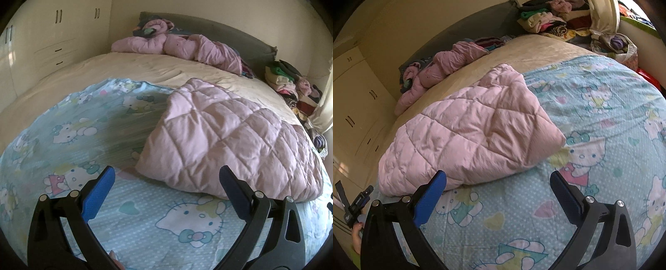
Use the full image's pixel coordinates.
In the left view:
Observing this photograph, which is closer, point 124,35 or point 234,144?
point 234,144

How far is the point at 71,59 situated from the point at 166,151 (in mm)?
2170

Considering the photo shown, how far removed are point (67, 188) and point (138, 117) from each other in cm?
23.1

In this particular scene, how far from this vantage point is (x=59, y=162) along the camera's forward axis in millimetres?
182

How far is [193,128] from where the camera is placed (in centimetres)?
18.1

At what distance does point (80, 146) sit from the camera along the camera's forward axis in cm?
22.3

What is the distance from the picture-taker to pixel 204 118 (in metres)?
0.20

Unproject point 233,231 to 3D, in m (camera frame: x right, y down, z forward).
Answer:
(0.109, 0.160, 0.138)

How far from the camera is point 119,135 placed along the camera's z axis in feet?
0.86

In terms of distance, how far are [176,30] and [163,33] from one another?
197 mm

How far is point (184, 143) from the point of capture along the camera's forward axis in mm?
169

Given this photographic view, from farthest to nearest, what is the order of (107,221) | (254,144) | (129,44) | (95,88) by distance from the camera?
(129,44) > (95,88) > (254,144) > (107,221)

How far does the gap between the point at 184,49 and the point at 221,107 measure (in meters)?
1.08

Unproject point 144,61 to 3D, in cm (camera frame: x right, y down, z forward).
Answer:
(-16.1, -53.5, 84.7)

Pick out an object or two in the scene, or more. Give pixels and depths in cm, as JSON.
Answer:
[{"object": "crumpled pink puffy garment", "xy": [187, 47], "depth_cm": 100.0}, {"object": "grey headboard", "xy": [239, 37], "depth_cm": 120.2}, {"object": "beige cover", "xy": [135, 68], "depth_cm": 66.7}, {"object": "pink quilted garment", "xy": [225, 136], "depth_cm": 18.3}, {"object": "light-blue cartoon-print sheet", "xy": [145, 223], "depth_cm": 14.5}]

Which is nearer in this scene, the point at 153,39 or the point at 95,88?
the point at 95,88

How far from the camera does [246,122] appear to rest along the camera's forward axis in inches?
7.97

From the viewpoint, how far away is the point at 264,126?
7.56 inches
